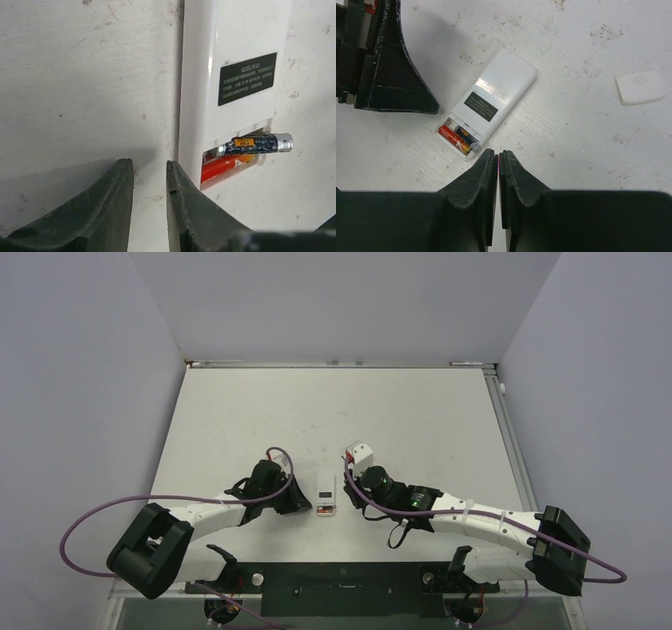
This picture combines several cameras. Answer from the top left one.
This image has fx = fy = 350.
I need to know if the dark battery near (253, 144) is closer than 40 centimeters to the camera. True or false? true
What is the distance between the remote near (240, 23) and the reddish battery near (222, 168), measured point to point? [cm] 7.1 centimeters
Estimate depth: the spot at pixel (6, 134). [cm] 11.4 centimeters
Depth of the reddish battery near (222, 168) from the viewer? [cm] 17.5 centimeters
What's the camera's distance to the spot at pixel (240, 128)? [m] 0.166 meters
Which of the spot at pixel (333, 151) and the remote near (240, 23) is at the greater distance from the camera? the spot at pixel (333, 151)
